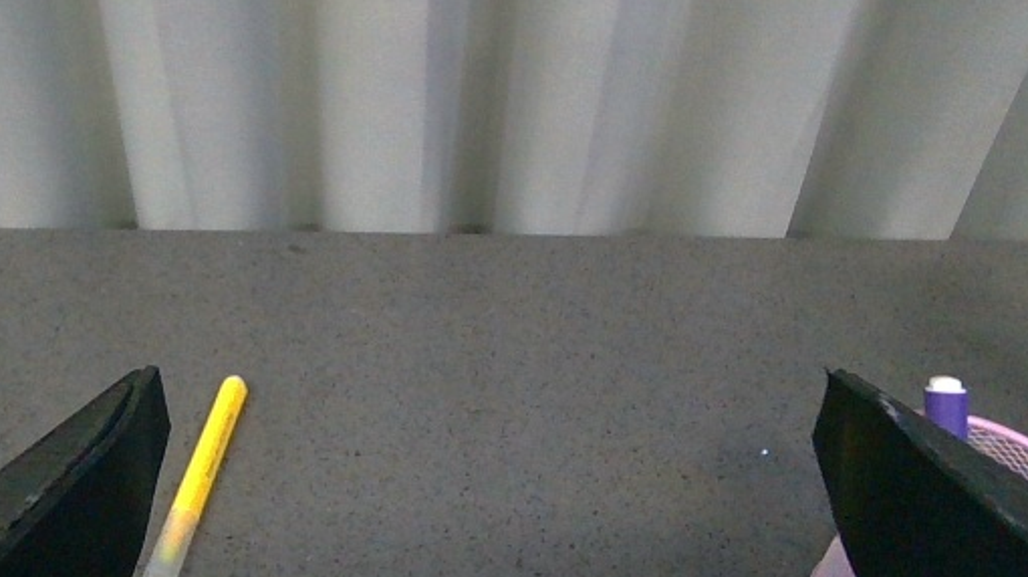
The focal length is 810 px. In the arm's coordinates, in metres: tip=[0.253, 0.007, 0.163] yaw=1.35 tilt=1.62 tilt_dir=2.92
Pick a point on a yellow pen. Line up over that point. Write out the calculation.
Yellow pen: pixel (200, 475)
Spot straight below the gripper: below the image
Error right in the image ≈ -0.110 m
Error up in the image ≈ 0.230 m
Image right, in the arm's axes = (cos(yaw), sin(yaw)) = (cos(1.35), sin(1.35)) = (0.219, 0.976)
Image up, in the arm's axes = (-sin(yaw), cos(yaw)) = (-0.976, 0.219)
Move = error right · image right + error up · image up = -0.110 · (0.219, 0.976) + 0.230 · (-0.976, 0.219) = (-0.249, -0.057) m
Goal = tip + move = (0.253, 0.007) + (-0.249, -0.057) = (0.004, -0.050) m
Distance to move = √((-0.249)² + (-0.057)²) = 0.255 m
Lined up to begin with (within 0.02 m)? 0.255 ≥ 0.02, so no
